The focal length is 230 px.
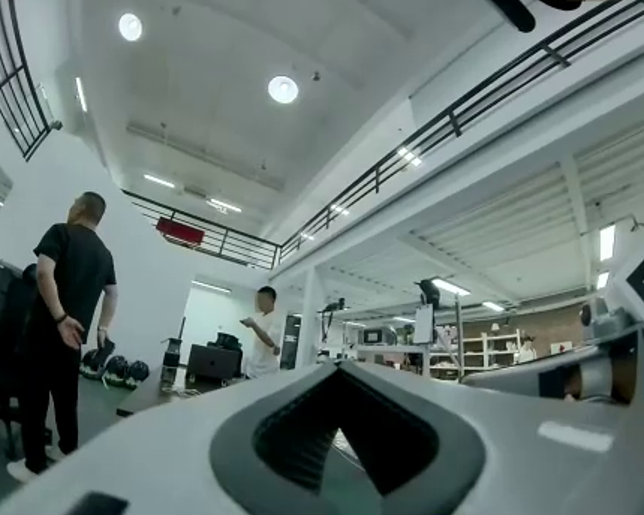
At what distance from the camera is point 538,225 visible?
2.127 metres

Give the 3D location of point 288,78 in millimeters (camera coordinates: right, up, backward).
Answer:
(-558, 2827, -3016)

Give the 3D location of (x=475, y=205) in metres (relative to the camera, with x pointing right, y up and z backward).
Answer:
(1.643, 0.557, -2.110)

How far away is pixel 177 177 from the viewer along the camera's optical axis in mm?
6858

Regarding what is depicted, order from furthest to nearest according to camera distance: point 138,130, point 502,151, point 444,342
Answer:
1. point 138,130
2. point 444,342
3. point 502,151

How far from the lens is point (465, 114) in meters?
1.968

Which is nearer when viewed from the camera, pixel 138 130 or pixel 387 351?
pixel 387 351

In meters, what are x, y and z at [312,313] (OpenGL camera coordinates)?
(-0.145, -0.828, -3.281)

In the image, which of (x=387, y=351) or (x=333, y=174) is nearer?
(x=387, y=351)

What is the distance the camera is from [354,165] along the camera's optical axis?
494.9 cm

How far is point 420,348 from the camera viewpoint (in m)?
1.613

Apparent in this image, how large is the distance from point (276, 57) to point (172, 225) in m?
4.229

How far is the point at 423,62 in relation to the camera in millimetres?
2641

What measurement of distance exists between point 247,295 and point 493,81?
21.052 feet

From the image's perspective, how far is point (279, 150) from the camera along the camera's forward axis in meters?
5.685

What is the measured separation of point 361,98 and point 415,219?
3.409m

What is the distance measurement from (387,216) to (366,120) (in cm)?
245.2

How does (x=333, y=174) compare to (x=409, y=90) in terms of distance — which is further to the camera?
(x=333, y=174)

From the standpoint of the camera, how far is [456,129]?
1.957 m

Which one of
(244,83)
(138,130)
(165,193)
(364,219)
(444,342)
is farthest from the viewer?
(165,193)

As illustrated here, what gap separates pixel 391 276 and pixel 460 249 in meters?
1.572

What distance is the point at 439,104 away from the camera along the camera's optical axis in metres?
2.509

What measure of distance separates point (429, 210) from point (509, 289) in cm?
420.9
